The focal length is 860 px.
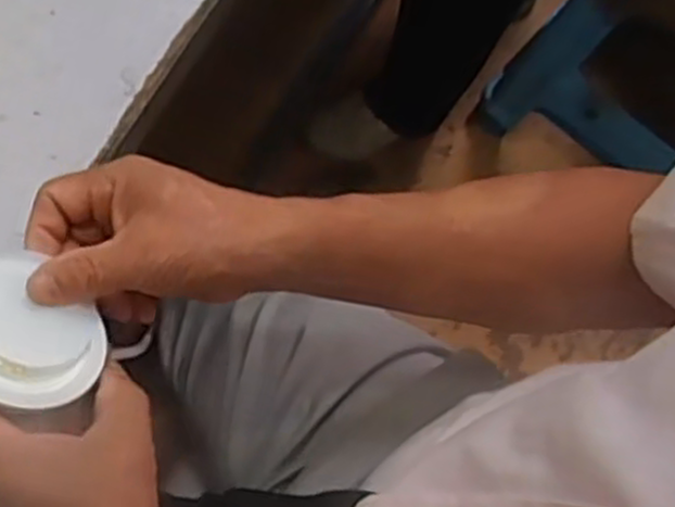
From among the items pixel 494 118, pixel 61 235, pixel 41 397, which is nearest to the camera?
pixel 41 397

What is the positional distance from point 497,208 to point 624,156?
914 mm

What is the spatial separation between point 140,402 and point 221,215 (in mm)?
92

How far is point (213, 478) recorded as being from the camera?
578 millimetres

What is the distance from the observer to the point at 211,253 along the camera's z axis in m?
0.38

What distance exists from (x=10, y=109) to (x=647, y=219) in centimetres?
35.2

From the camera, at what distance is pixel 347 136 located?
1.34 metres

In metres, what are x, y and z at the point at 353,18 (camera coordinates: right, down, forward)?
(0.020, -0.370, 1.403)

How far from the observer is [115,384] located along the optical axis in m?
0.35

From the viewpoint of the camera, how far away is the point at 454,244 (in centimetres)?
42.4

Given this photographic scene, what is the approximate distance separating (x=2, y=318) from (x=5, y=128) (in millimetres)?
186

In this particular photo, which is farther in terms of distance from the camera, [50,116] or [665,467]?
[50,116]

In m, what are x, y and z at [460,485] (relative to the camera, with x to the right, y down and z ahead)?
(0.046, 0.089, 0.335)

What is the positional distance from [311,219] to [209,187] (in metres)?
0.05

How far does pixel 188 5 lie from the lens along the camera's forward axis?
539 millimetres

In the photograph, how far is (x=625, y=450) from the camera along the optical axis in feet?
0.96

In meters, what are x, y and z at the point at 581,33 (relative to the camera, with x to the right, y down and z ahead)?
(0.309, -0.284, 1.198)

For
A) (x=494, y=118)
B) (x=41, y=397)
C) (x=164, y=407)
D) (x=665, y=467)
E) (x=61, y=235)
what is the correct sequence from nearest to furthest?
(x=665, y=467), (x=41, y=397), (x=61, y=235), (x=164, y=407), (x=494, y=118)

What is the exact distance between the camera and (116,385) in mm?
353

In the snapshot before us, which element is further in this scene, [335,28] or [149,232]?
[335,28]

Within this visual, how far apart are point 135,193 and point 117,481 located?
0.13 m

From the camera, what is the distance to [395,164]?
1.38m

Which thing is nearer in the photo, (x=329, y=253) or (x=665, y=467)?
(x=665, y=467)
